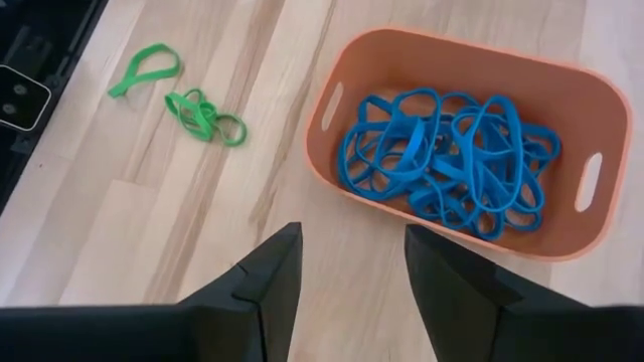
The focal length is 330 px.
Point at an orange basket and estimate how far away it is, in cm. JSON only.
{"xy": [394, 60], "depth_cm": 21.0}
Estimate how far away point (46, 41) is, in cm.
28.9
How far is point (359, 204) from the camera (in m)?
0.228
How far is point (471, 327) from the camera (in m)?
0.068
